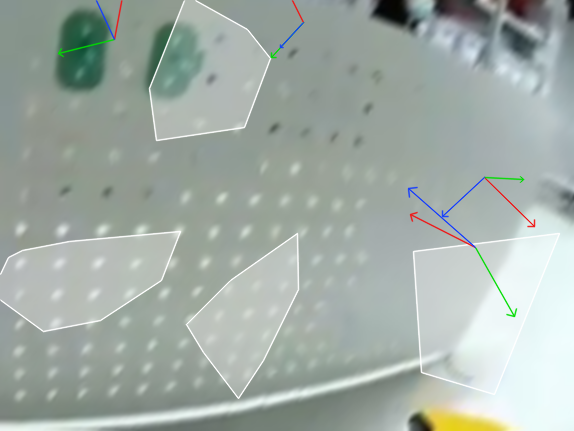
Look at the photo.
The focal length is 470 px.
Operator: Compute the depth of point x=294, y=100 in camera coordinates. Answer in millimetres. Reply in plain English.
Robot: Estimated at 307 mm.
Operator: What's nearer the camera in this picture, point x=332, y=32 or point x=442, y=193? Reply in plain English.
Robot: Looks like point x=332, y=32.
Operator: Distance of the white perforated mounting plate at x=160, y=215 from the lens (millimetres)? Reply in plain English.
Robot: It's about 295 mm away.
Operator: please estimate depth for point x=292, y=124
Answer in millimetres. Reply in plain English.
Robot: About 315 mm.
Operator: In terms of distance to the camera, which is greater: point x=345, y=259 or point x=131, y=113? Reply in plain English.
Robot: Point x=345, y=259 is the more distant one.
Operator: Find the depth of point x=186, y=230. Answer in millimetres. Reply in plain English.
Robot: Point x=186, y=230 sits about 311 mm away.
